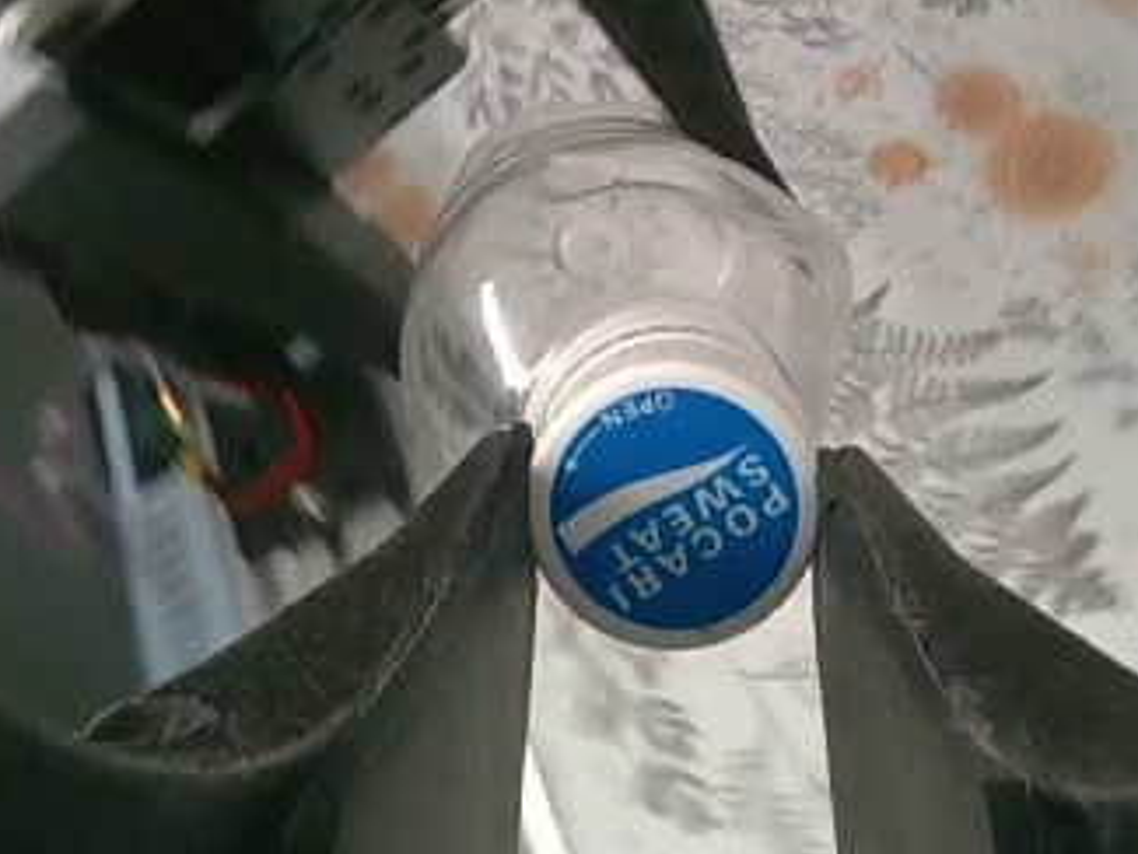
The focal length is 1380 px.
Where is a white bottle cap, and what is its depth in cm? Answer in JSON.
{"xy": [677, 505], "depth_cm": 12.1}
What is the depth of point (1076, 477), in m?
0.442
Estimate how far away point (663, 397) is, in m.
0.134
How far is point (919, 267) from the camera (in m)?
0.496
